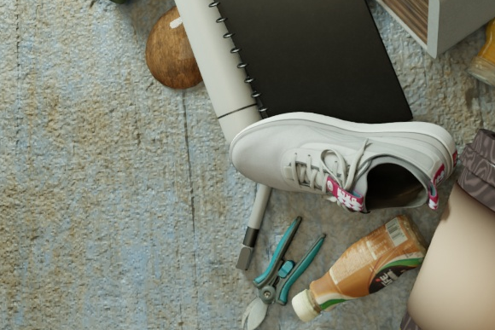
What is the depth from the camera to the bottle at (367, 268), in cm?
89.3
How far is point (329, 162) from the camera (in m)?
0.824
